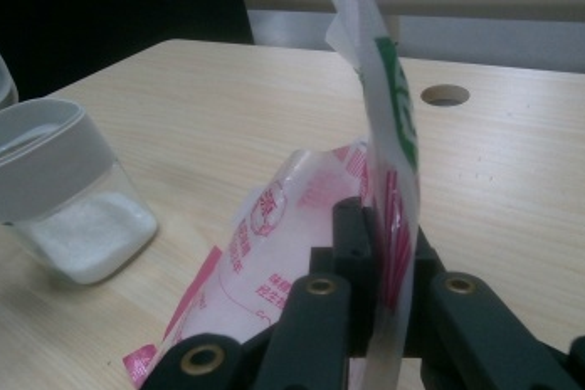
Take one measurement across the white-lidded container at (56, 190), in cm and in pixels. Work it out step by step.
True size: about 12.5 cm
Edge pixels: (0, 111), (108, 273)
Apparent size = sqrt((108 - 0)^2 + (273 - 111)^2) = 195 px
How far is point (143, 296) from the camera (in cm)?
24.3
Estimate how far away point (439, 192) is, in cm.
27.9
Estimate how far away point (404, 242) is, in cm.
7.8
